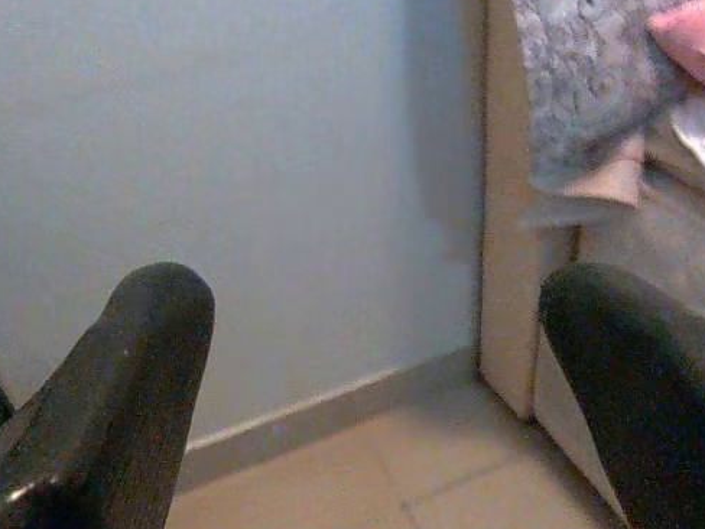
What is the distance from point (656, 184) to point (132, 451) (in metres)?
0.639

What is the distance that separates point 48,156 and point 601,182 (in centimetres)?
60.5

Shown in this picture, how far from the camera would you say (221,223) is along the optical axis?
2.508 ft

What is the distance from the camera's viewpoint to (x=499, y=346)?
3.180 feet

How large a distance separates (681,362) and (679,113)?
590 mm

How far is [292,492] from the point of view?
3.095ft

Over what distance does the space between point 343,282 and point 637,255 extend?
0.402m

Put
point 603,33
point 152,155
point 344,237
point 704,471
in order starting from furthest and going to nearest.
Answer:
point 344,237
point 152,155
point 603,33
point 704,471

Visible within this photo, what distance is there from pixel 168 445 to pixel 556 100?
1.937ft

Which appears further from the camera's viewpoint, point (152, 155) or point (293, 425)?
point (293, 425)

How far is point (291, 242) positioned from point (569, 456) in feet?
1.694

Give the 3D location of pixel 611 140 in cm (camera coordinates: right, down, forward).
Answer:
(27.6, -13.1, 62.3)

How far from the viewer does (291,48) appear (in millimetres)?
674

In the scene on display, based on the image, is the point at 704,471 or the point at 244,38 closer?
the point at 704,471

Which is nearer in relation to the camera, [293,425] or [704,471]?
[704,471]

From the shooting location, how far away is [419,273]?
3.020 feet

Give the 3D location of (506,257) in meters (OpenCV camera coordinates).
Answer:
(0.225, -0.010, 0.863)

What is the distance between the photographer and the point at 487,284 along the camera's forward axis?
0.939 metres

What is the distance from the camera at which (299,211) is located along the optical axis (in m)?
0.796

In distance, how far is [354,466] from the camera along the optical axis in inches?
37.97

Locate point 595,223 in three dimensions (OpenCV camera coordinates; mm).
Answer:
(284, -48, 687)

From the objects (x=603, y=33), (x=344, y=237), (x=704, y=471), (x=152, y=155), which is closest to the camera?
(x=704, y=471)

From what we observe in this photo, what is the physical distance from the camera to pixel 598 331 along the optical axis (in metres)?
0.089
